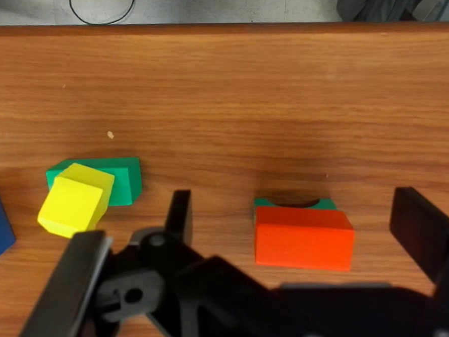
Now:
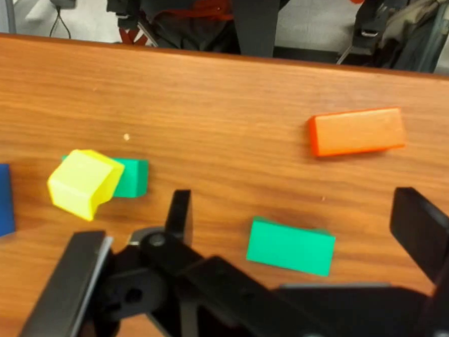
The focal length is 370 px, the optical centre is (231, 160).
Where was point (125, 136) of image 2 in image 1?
[109, 134]
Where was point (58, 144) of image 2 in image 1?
[38, 151]
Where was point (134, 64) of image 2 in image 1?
[102, 52]
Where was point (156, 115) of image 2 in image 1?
[138, 108]
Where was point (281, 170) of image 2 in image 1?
[280, 151]
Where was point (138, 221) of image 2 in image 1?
[138, 218]
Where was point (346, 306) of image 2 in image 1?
on the gripper
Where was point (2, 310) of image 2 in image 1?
[22, 312]
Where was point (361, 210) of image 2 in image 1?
[368, 183]
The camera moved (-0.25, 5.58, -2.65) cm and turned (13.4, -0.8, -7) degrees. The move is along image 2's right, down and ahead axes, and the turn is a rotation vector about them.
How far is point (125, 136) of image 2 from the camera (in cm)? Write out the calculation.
Same point in image 1: (109, 134)
Lens distortion: small
With the camera's turn undone = (109, 134) rotated by (-13.4, 0.8, 7) degrees = (113, 206)
Shift in y = 206 − 136 = 70 px
Pixels from centre = 206 − 160 = 46 px
Depth = (focal length × move down − pixels from centre × move ahead) / shift = (370 × 5.58 − 46 × (-2.65)) / 70 = (2064.6 − (-121.9)) / 70 = 2186.5 / 70 = 31.2 cm
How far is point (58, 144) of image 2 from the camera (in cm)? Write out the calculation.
Same point in image 1: (38, 151)
Lens distortion: small
With the camera's turn undone = (38, 151) rotated by (-13.4, 0.8, 7) degrees = (39, 215)
Shift in y = 215 − 144 = 71 px
Pixels from centre = 215 − 160 = 55 px
Depth = (focal length × move down − pixels from centre × move ahead) / shift = (370 × 5.58 − 55 × (-2.65)) / 71 = (2064.6 − (-145.75)) / 71 = 2210.35 / 71 = 31.1 cm
